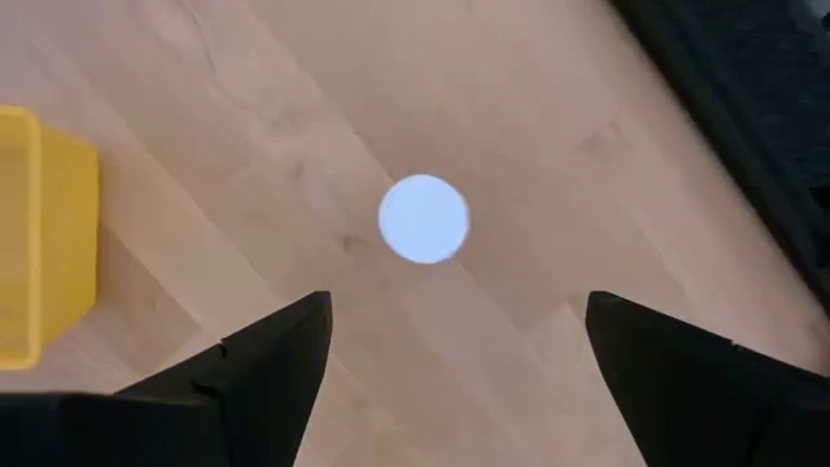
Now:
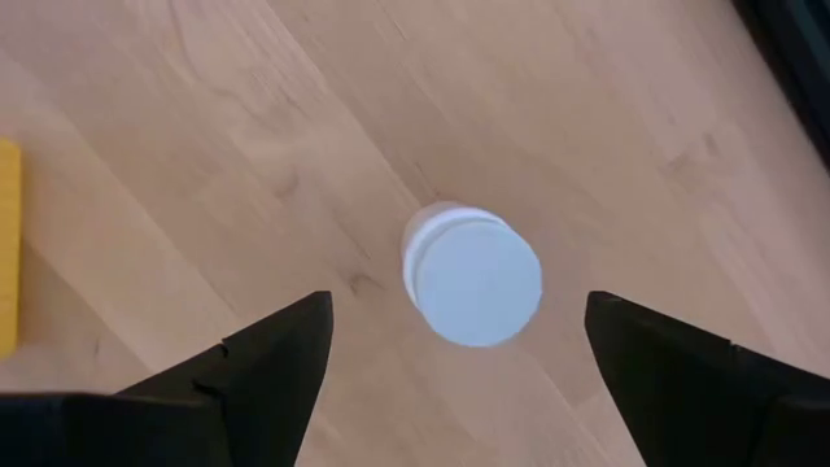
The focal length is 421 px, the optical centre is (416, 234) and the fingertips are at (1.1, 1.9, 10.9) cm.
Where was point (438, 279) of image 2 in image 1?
[398, 218]
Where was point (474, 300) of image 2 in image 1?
[423, 232]
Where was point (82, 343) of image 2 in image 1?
[143, 302]
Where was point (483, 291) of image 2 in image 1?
[429, 226]
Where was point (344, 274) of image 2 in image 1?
[339, 237]
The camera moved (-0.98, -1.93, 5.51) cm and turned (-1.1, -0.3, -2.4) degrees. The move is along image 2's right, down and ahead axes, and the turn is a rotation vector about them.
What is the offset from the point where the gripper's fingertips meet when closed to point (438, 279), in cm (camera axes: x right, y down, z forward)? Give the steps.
In image 1: (398, 218)
Lens distortion: small
Without the rotation = (398, 218) rotated by (1.1, 0.3, 2.4) degrees = (401, 209)
Shift in y = 209 - 279 = -70 px
Pixels from centre = 209 - 234 = -25 px
Depth = (focal length * move down - pixels from centre * move ahead) / shift = (421 * (-1.93) - (-25) * 5.51) / (-70) = (-812.53 - (-137.75)) / (-70) = -674.78 / (-70) = 9.6 cm
Right of the camera = (x - centre x) * depth / focal length = (438 - 416) * 9.6 / 421 = 0.5 cm
Down from the camera = (y - centre y) * depth / focal length = (279 - 234) * 9.6 / 421 = 1.0 cm
Offset = (right, down, depth) - fingertips = (0.5, 1.0, 9.6) - (1.1, 1.9, 10.9) = (-0.6, -0.9, -1.3) cm
Between the fingers? maybe
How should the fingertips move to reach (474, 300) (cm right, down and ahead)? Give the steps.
In image 1: (423, 232)
Lens distortion: small
Without the rotation = (423, 232) rotated by (1.1, 0.3, 2.4) degrees = (425, 224)
Shift in y = 224 - 300 = -76 px
Pixels from centre = 224 - 234 = -10 px
Depth = (focal length * move down - pixels from centre * move ahead) / shift = (421 * (-1.93) - (-10) * 5.51) / (-76) = (-812.53 - (-55.1)) / (-76) = -757.43 / (-76) = 10.0 cm
Right of the camera = (x - centre x) * depth / focal length = (474 - 416) * 10.0 / 421 = 1.4 cm
Down from the camera = (y - centre y) * depth / focal length = (300 - 234) * 10.0 / 421 = 1.6 cm
Offset = (right, down, depth) - fingertips = (1.4, 1.6, 10.0) - (1.1, 1.9, 10.9) = (0.3, -0.3, -0.9) cm
Between the fingers? yes
